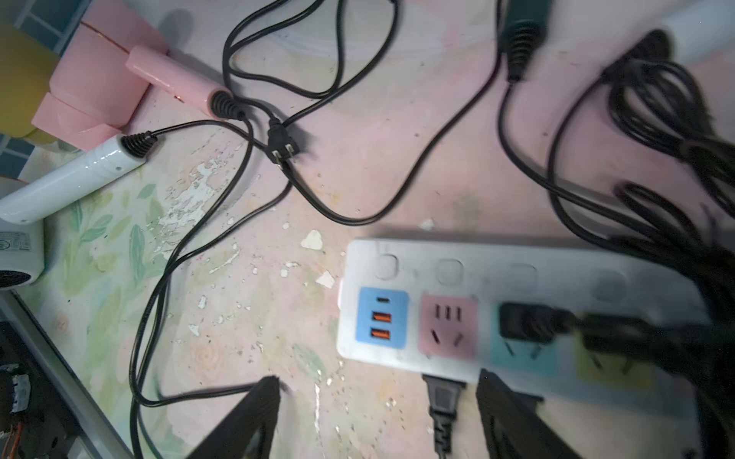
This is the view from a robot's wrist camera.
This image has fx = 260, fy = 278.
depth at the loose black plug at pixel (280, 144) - 23 cm
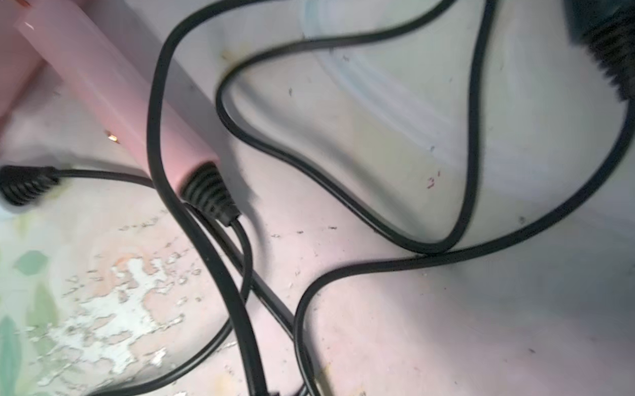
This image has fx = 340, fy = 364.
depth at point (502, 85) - 18 cm
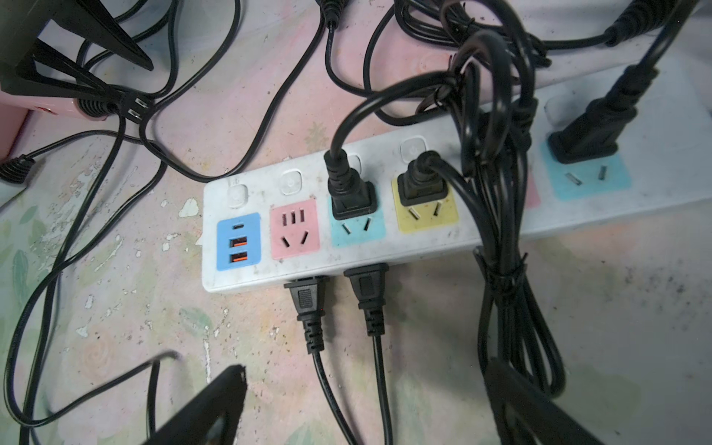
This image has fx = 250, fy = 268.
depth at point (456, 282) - 16 cm
